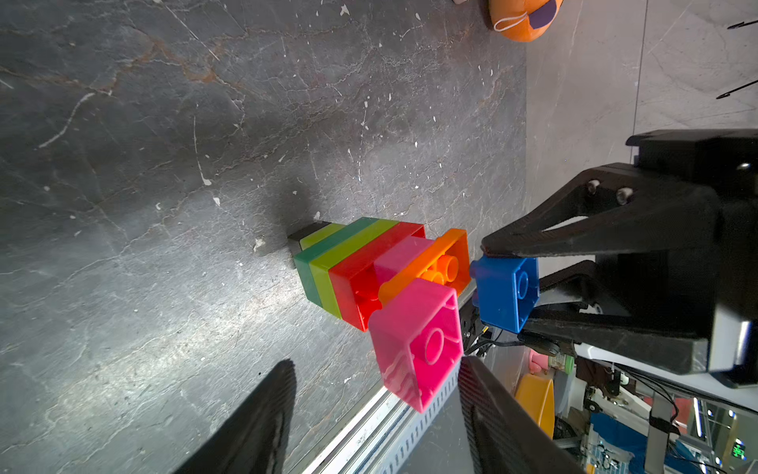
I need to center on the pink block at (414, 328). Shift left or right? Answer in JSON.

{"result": "right"}

